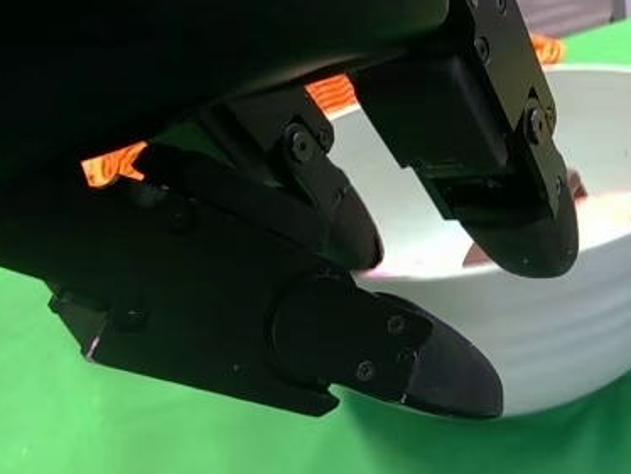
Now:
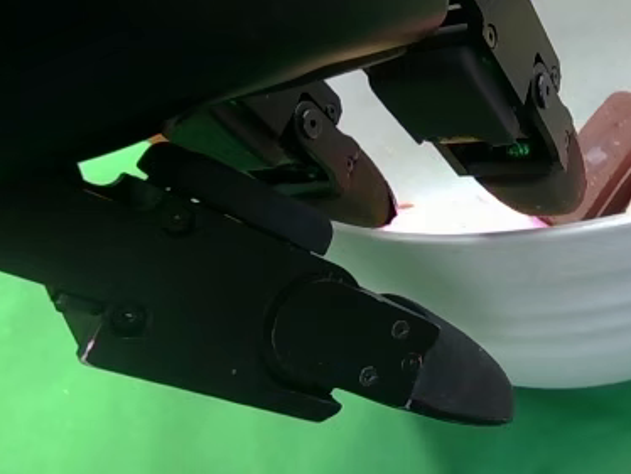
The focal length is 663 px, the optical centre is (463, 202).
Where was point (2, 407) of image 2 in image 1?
out of view
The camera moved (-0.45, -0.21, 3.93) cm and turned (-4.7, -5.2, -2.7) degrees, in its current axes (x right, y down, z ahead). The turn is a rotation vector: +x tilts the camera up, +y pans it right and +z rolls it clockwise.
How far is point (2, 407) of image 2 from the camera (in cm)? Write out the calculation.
Match in image 1: out of view, so can't triangulate
Estimated depth ≈ 27.1 cm
